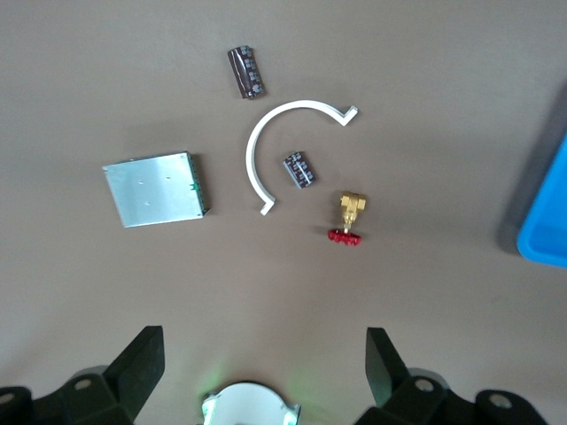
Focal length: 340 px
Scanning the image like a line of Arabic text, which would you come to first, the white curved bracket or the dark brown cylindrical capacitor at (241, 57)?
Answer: The white curved bracket
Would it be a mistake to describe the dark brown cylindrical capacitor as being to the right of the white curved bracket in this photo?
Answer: Yes
